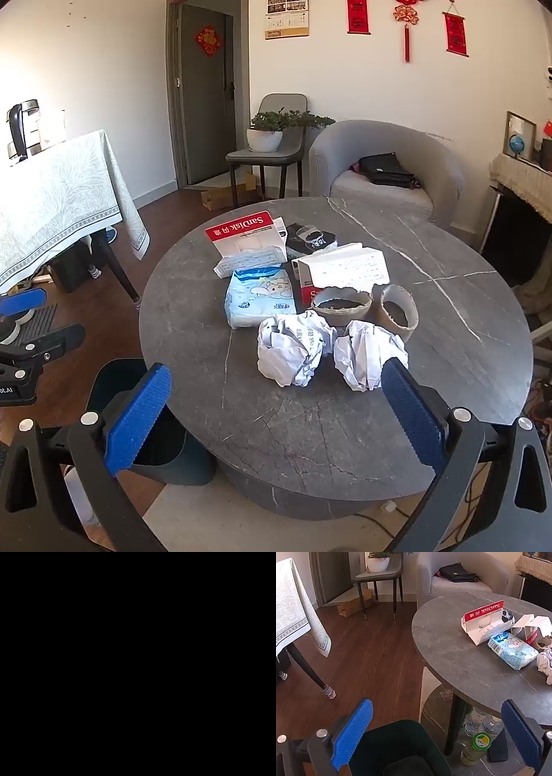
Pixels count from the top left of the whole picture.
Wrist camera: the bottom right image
| depth to the plant located at <382, 566> | 50 inches |
| the dark bin located at <400, 767> or the grey armchair located at <491, 569> farther away | The grey armchair |
| distance between the plant located at <382, 566> and the dark bin located at <400, 767> | 59 inches |
| camera-nearest of the point at <395, 629> and the point at <346, 556> | The point at <395, 629> |
| the grey armchair located at <491, 569> to the point at <416, 663> straight line | 38 inches |
| the point at <477, 662> distance from the point at <543, 614> | 14 inches |
| the point at <543, 614> camera distance | 14 inches |
| true distance the point at <346, 556> to the point at <427, 631> | 113 inches |
